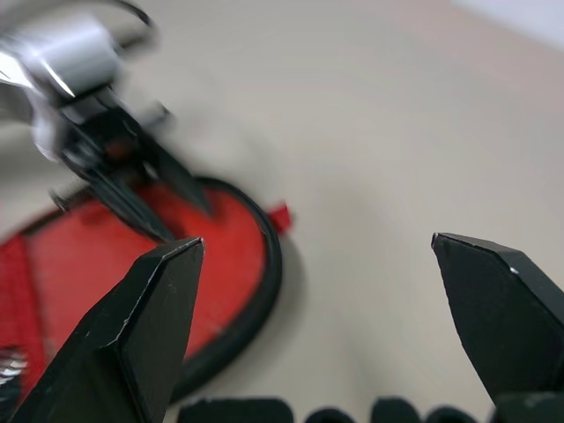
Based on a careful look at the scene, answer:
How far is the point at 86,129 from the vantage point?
0.733 ft

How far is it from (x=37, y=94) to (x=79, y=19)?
0.175 feet

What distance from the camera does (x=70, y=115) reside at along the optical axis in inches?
8.70

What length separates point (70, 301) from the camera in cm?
21.5

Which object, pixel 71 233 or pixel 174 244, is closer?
pixel 174 244

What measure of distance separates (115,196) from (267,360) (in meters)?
0.144

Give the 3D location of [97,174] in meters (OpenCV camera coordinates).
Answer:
(-0.121, -0.025, 0.231)

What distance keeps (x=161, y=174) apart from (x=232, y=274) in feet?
0.295

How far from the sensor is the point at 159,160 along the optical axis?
0.807 ft

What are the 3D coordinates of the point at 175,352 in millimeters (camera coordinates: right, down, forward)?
(-23, 32, 78)

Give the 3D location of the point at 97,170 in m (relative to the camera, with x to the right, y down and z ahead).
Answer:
(-0.121, -0.027, 0.230)

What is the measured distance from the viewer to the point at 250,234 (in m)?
0.243

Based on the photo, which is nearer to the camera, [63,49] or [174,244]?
[174,244]

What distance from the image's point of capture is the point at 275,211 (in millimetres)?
270

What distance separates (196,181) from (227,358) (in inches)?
4.90

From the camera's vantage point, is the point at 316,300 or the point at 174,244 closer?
the point at 174,244

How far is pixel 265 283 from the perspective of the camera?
8.72 inches

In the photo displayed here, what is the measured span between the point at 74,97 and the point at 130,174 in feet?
0.196

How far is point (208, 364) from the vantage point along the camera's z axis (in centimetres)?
19.5

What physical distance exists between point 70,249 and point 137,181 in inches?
2.51

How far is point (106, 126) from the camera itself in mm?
229
